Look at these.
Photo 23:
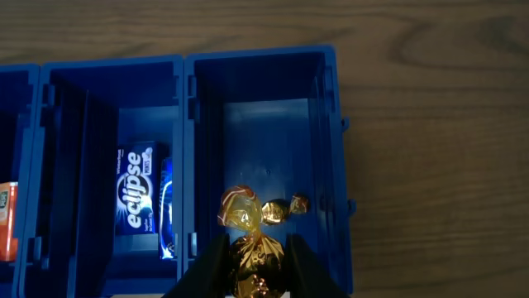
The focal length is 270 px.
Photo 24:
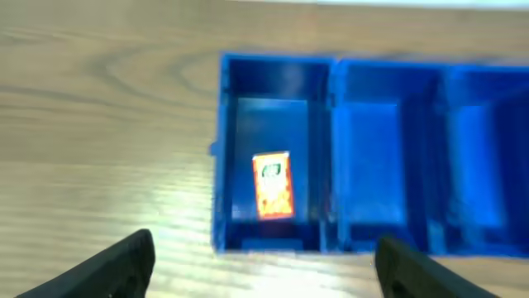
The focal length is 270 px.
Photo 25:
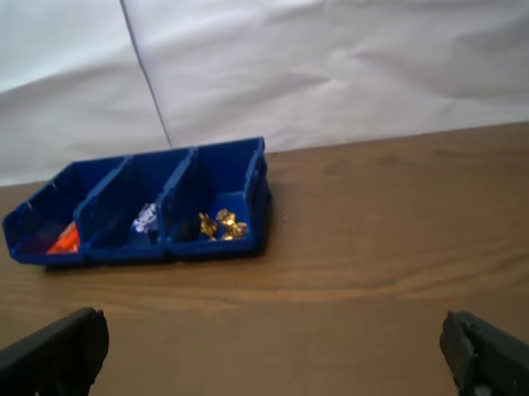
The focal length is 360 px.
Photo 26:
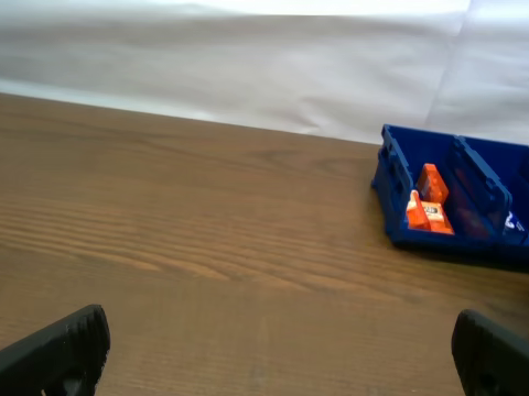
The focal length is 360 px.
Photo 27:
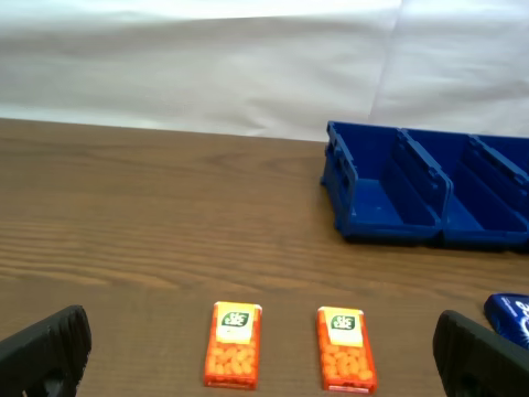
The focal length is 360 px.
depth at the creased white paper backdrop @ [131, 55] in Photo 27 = 0.537 m.
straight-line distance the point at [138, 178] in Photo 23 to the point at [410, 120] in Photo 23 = 0.250 m.
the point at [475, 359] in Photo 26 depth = 0.080 m.
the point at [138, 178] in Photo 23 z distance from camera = 0.224 m.
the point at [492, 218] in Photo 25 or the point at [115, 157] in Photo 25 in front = The point at [492, 218] in Photo 25.
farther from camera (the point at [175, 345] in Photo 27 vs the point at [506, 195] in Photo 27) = The point at [506, 195] in Photo 27.
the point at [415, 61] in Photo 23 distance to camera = 0.263 m.
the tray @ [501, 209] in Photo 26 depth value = 0.348 m.
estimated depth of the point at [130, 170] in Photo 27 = 0.479 m.
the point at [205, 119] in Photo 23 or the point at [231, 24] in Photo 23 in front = The point at [205, 119] in Photo 23.
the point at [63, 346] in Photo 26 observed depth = 0.083 m.
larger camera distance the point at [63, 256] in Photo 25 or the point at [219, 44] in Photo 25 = The point at [219, 44] in Photo 25.
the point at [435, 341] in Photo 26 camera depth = 0.288 m.
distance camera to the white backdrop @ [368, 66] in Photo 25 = 0.541 m.
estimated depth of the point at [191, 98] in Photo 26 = 0.599 m.
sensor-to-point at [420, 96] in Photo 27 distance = 0.583 m.
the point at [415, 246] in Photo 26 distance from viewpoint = 0.379 m.
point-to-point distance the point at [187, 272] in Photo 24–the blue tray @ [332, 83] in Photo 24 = 0.229 m.
